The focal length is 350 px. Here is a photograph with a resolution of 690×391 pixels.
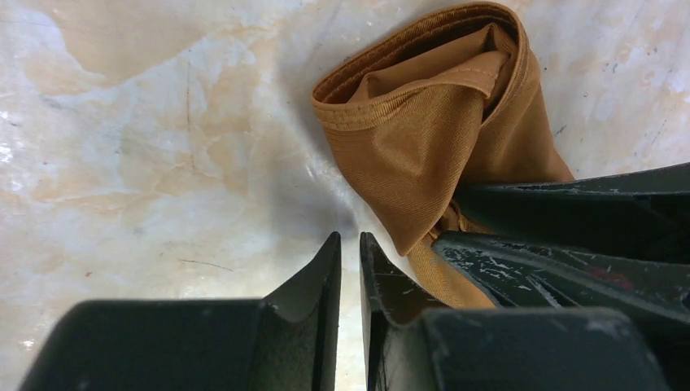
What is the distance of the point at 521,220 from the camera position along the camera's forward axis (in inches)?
5.62

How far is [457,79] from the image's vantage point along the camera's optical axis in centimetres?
10.9

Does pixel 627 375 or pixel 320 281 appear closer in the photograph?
pixel 627 375

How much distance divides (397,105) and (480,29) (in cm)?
4.3

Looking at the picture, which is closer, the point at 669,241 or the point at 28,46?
the point at 28,46

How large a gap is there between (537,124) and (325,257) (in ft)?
0.34

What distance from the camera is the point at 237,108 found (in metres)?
0.12

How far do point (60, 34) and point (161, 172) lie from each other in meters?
0.04

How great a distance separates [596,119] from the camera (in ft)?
0.60

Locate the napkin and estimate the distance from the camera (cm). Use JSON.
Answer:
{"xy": [423, 138], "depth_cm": 11.7}

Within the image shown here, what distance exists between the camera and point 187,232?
126 mm

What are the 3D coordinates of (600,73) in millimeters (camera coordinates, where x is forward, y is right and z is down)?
(171, 123, -60)

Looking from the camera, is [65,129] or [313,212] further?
[313,212]

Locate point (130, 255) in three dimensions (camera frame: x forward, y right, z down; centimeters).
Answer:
(12.2, -7.7, 2.1)

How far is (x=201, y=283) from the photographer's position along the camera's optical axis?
0.14m

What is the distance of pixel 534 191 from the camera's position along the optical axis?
134mm

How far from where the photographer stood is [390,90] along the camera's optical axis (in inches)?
4.64
